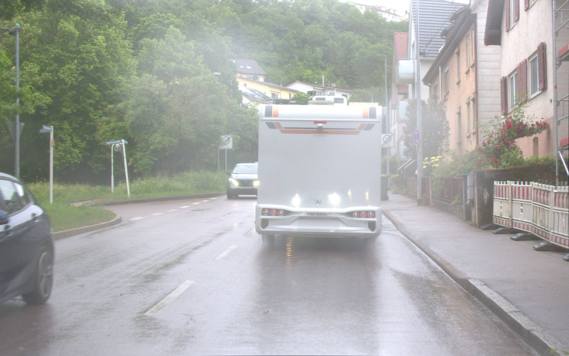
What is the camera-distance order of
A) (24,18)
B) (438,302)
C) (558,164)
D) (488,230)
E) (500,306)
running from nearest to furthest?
1. (500,306)
2. (438,302)
3. (24,18)
4. (488,230)
5. (558,164)

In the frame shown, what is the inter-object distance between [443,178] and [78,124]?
30.8 m

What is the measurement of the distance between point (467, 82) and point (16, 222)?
38893mm

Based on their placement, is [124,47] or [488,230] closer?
[488,230]

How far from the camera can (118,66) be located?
61.2m

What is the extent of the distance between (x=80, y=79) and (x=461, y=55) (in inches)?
888

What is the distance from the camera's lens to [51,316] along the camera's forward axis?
33.4 feet

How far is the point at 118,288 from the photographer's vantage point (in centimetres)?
1218

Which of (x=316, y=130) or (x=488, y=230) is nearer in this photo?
(x=316, y=130)

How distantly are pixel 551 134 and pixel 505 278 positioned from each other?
15983 millimetres

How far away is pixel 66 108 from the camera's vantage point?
6293cm

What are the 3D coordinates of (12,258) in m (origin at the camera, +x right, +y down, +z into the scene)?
(-2.51, 0.78, 9.43)

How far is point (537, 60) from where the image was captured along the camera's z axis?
3032 centimetres

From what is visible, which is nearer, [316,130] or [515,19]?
[316,130]

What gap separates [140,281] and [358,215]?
5532 mm

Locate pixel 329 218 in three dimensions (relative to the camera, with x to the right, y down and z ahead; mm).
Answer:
(817, 757, 17490)

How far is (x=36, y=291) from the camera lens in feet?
35.5

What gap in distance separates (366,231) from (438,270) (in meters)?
3.03

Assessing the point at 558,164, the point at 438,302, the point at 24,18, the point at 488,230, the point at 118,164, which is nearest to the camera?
the point at 438,302

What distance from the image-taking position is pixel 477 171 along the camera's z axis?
28715mm

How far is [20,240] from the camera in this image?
375 inches

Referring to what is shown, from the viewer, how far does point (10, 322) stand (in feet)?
31.5

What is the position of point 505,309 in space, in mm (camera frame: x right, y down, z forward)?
(2244, 1354, 10243)
